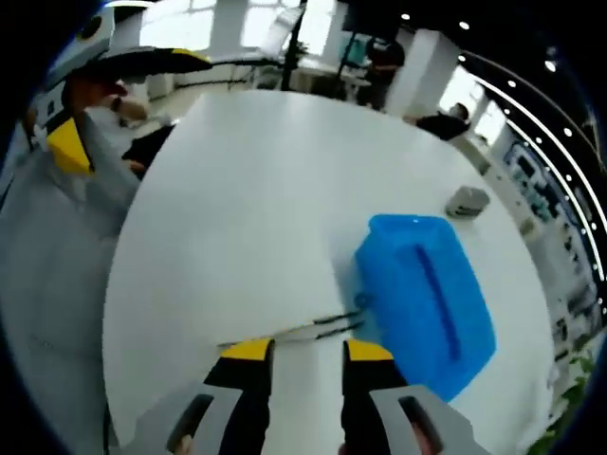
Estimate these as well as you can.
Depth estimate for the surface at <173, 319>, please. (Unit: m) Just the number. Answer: 0.128
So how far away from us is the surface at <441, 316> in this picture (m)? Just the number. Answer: 0.182
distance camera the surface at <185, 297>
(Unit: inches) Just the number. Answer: 5.6
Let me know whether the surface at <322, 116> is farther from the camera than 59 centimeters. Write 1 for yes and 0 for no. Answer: 0
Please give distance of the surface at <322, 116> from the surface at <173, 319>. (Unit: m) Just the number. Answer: 0.499
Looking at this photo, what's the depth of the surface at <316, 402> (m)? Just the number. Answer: 0.119
